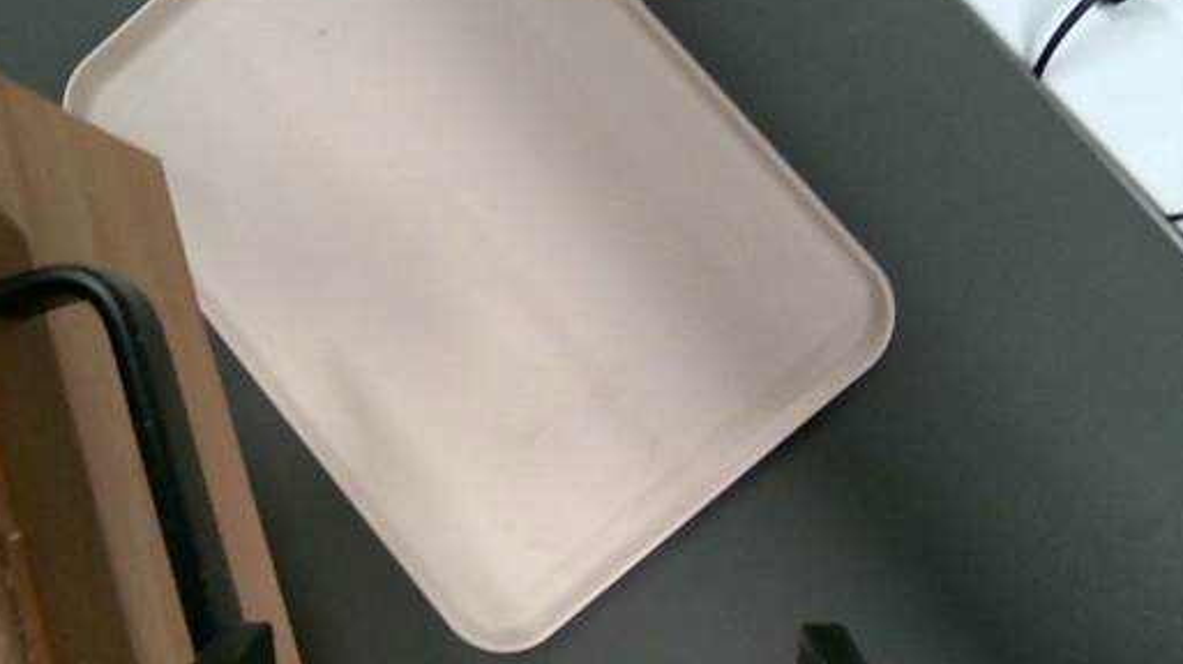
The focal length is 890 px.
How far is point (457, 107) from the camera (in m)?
0.46
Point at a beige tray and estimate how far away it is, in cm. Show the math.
Position in the image: (508, 259)
Edge pixels: (263, 387), (674, 41)
Span in pixels = √((674 - 263)² + (387 - 41)²) = 537 px
True span ≈ 27.6 cm
Distance = focal length · true span / span in pixels = 890 · 27.6 / 537 = 45.7 cm
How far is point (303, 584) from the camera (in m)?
0.45
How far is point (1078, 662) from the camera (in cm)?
42.3
